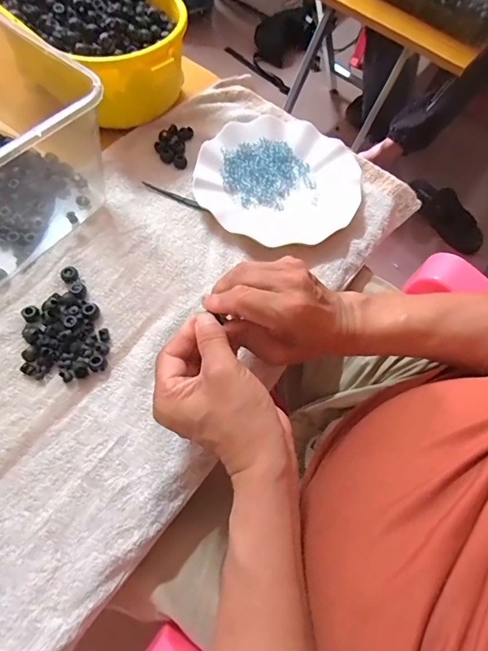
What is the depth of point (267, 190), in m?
0.476
